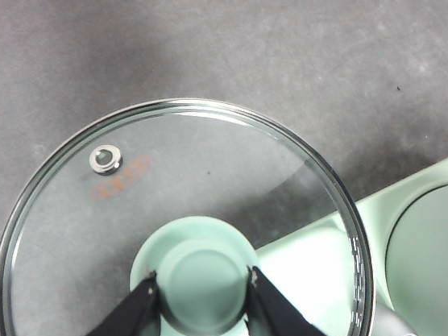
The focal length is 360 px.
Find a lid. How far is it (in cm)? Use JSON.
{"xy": [159, 179], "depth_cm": 35.7}
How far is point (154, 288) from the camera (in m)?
0.107
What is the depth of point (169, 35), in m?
0.387
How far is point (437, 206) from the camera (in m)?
0.281
